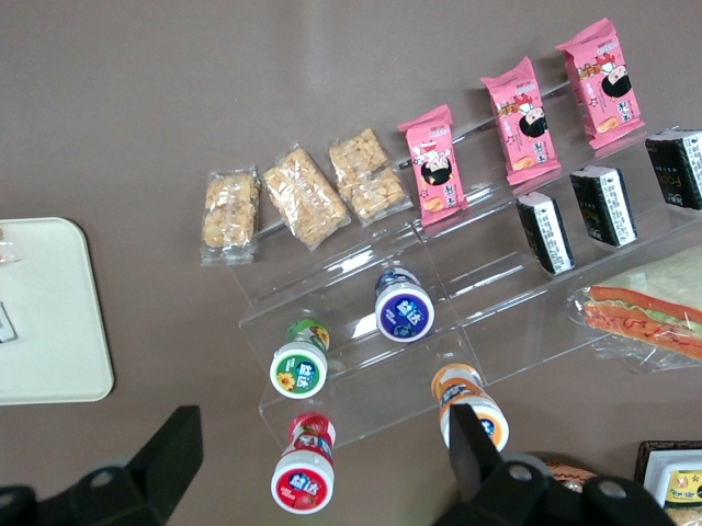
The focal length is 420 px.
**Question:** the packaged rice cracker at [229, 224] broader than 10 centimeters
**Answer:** No.

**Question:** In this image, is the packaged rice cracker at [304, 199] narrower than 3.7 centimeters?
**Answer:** No.

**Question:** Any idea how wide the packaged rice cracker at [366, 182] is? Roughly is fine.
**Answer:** About 7 centimeters.

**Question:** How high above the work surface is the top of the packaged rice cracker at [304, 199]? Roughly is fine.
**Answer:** Its top is 6 centimeters up.

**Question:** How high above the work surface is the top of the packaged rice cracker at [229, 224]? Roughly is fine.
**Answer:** It reaches 5 centimeters.

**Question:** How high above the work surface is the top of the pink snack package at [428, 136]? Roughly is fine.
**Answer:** It reaches 7 centimeters.

